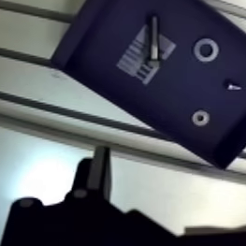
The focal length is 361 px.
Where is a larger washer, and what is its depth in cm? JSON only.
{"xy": [206, 50], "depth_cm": 33.7}
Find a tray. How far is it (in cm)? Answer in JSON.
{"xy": [166, 96], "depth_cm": 35.9}
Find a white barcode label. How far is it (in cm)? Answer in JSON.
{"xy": [135, 68], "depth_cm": 34.8}
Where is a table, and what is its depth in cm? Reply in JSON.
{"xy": [12, 25], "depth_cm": 34.0}
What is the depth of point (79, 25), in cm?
30.8
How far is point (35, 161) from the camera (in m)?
0.396
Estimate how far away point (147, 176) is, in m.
0.397
